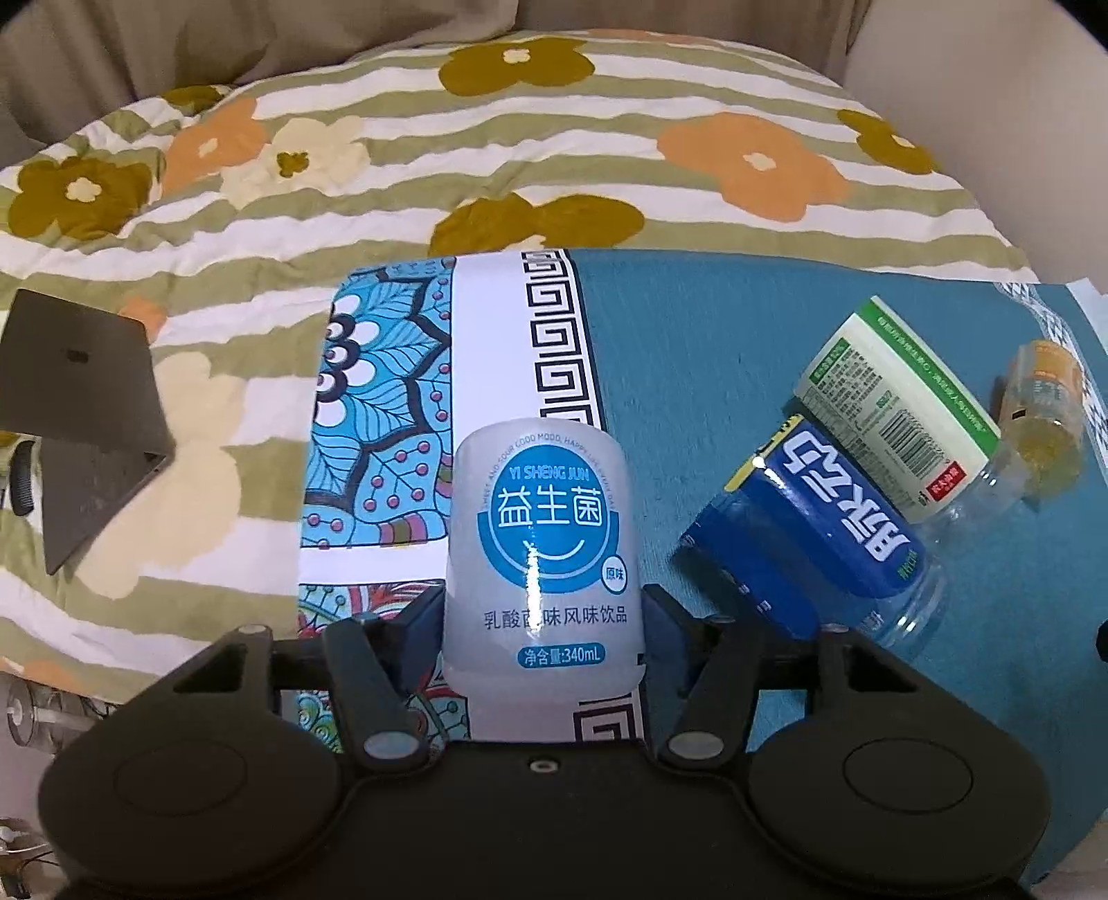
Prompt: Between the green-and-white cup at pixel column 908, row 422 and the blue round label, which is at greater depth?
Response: green-and-white cup

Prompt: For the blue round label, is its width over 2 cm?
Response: Yes.

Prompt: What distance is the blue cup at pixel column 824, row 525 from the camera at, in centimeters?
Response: 13.7

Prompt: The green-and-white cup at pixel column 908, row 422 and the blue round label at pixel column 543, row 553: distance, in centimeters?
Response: 15.1

